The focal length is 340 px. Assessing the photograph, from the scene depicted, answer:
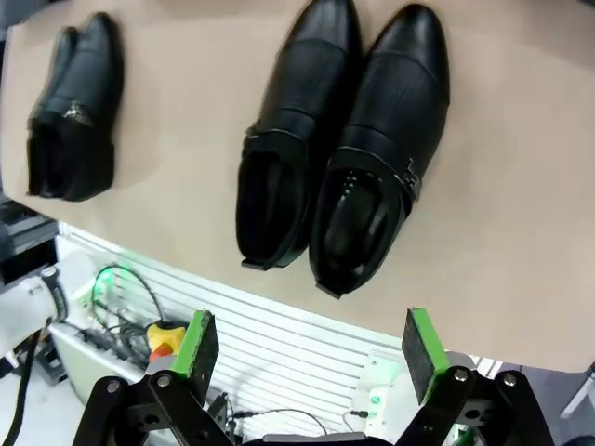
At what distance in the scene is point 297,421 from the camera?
652 millimetres

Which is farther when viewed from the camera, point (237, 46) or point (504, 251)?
point (237, 46)

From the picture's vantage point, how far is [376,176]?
0.24m

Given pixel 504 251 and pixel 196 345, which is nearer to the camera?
pixel 196 345

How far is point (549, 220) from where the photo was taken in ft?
0.91

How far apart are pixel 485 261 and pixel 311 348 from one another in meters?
0.36

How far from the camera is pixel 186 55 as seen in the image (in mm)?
354

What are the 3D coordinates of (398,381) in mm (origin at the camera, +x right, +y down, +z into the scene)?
(169, 257, 514)

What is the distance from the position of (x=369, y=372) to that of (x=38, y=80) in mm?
827

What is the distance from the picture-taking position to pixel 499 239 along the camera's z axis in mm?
301

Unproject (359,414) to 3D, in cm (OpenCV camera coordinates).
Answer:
(11.0, 33.3, 53.7)

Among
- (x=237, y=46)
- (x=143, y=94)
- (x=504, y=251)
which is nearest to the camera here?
(x=504, y=251)

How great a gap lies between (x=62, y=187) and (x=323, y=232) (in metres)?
0.36

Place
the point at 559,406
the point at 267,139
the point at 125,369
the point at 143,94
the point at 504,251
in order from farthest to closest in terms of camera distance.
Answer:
1. the point at 559,406
2. the point at 125,369
3. the point at 143,94
4. the point at 504,251
5. the point at 267,139

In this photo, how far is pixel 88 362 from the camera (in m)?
0.79

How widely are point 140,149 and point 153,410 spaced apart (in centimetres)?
40.3

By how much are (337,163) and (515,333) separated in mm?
290

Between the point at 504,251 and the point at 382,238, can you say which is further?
the point at 504,251

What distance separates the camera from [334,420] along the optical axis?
619 millimetres

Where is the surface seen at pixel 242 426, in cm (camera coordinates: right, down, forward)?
(-13.8, 48.2, 71.8)

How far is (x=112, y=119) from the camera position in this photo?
40.4 cm

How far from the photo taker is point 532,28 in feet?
0.75

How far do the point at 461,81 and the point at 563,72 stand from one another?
4.55 inches
